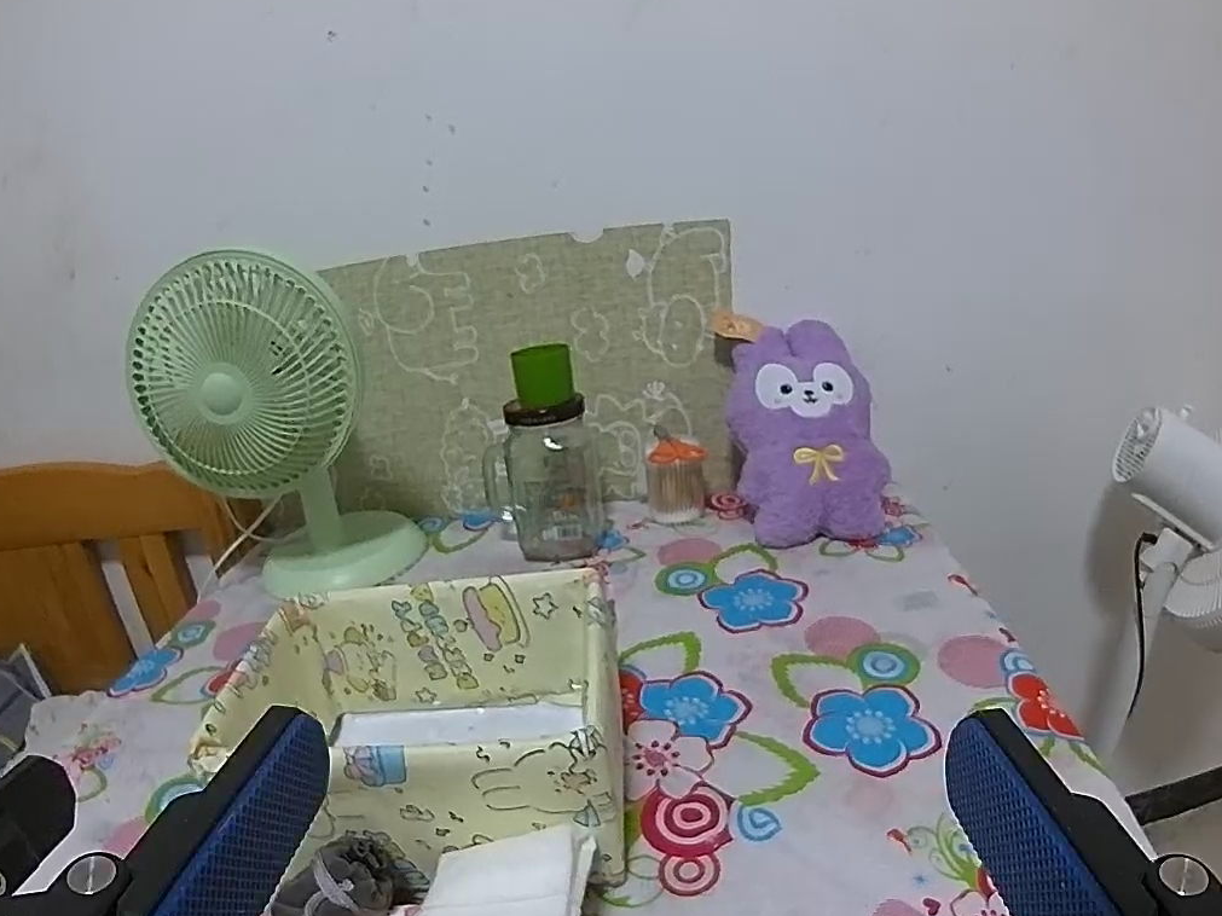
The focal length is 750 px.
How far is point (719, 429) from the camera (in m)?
0.762
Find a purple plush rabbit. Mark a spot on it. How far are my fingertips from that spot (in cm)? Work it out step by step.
Where the fingertips would meet: pixel (642, 706), depth ≈ 12.9 cm
Purple plush rabbit: pixel (799, 401), depth ≈ 64.5 cm
Ahead = object depth - fingertip depth = 64.5 - 12.9 = 51.6 cm
Right of the fingertips ≈ 14.3 cm
Down from the fingertips ≈ -12.5 cm
Distance = sqrt(ahead^2 + right^2 + down^2) = sqrt(51.6^2 + 14.3^2 + (-12.5)^2) = 55.0 cm
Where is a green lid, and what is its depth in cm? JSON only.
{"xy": [544, 375], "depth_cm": 61.2}
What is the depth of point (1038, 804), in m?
0.079
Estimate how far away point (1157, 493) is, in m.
0.607
